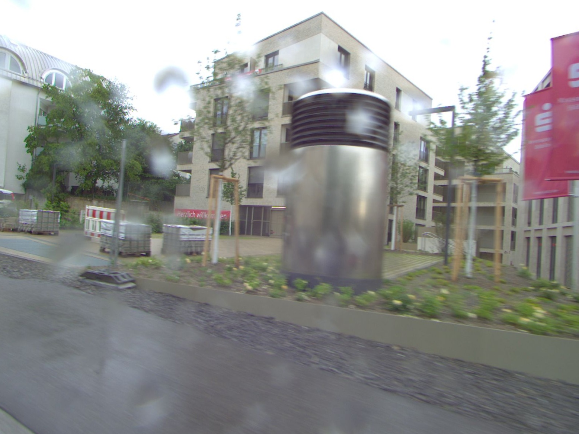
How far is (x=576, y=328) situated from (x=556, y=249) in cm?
2687

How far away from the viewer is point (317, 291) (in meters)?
5.55

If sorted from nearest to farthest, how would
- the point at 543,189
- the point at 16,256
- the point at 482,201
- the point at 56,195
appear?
the point at 16,256
the point at 543,189
the point at 56,195
the point at 482,201

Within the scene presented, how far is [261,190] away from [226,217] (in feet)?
12.2

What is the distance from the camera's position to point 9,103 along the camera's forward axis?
29.6 meters

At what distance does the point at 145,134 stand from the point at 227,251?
35.0 meters

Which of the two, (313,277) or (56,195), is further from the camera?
(56,195)

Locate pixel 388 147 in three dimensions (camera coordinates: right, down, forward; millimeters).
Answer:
(1727, -1170, 6558)

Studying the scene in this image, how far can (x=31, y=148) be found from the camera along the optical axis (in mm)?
29378

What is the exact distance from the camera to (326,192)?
5759mm

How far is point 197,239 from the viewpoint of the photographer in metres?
10.5

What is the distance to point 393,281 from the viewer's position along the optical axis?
7.30 metres

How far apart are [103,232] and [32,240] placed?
2940mm

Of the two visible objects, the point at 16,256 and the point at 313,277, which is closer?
the point at 313,277

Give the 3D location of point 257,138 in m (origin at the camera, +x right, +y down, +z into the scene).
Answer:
(-0.69, -1.62, 7.87)

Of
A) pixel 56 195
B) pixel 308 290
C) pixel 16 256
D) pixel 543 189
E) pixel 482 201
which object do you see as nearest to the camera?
pixel 308 290

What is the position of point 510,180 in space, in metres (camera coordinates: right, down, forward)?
(27.33, -4.38, 47.43)

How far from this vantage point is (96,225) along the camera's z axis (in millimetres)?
11524

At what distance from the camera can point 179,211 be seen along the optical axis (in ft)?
106

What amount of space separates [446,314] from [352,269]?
4.58 feet

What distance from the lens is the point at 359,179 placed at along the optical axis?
567cm

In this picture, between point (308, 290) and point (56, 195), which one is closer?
point (308, 290)

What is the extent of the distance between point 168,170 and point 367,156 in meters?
38.4
